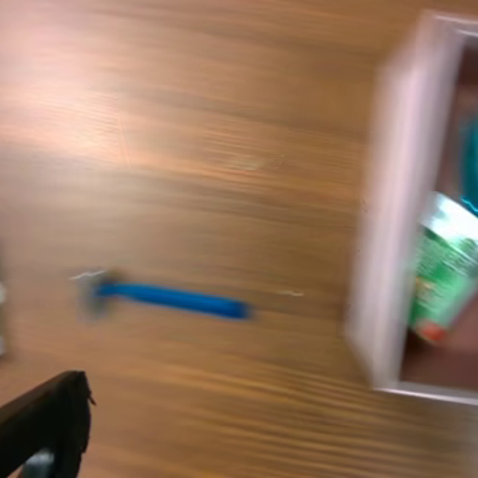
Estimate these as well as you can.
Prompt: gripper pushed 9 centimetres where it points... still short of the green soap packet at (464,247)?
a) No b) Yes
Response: b

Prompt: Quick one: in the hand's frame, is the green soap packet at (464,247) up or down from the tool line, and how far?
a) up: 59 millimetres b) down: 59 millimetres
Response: b

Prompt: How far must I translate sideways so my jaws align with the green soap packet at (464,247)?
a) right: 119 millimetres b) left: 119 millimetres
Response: a

